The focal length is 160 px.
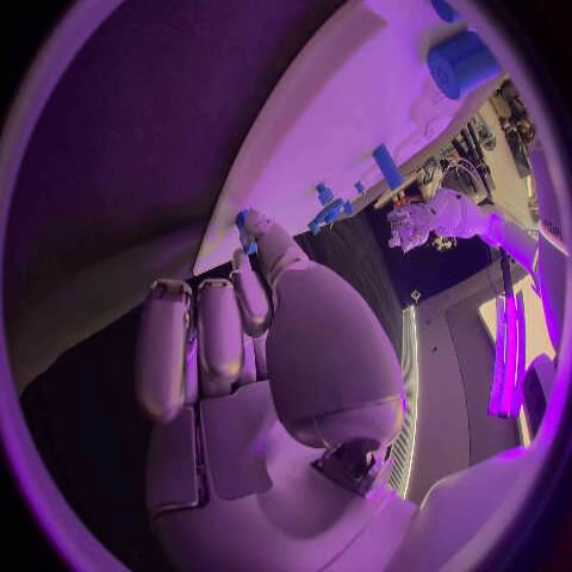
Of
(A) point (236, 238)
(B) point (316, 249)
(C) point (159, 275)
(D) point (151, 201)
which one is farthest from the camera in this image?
(B) point (316, 249)

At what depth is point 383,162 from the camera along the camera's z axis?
12.0 centimetres

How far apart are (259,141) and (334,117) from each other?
1.58 inches

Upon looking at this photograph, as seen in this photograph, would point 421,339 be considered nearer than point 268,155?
No

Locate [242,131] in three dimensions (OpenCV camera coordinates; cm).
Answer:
(-2.1, -6.4, 6.7)

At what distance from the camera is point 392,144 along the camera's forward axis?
0.13m

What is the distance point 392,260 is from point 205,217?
115.82 inches

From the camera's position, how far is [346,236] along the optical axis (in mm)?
1426

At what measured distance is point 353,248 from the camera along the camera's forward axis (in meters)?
1.47

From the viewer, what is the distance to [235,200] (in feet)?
0.35

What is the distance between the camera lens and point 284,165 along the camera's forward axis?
8.0 cm

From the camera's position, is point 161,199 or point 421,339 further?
point 421,339

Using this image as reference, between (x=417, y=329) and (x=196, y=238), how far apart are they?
306.7 centimetres

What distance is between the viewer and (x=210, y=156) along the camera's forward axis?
0.225 ft

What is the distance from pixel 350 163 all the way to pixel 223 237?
0.13 m

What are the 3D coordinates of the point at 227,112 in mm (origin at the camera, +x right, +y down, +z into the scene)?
(-25, -62, 53)

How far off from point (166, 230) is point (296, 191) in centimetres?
9.9

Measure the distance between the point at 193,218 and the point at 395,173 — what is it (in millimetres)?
178

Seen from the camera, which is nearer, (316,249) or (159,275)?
(159,275)

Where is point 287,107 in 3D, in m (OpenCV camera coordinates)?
(0.002, -0.063, 0.054)

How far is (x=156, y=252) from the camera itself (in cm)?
9.8

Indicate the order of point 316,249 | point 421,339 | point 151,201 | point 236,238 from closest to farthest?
point 151,201
point 236,238
point 316,249
point 421,339

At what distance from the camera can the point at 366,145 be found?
105mm
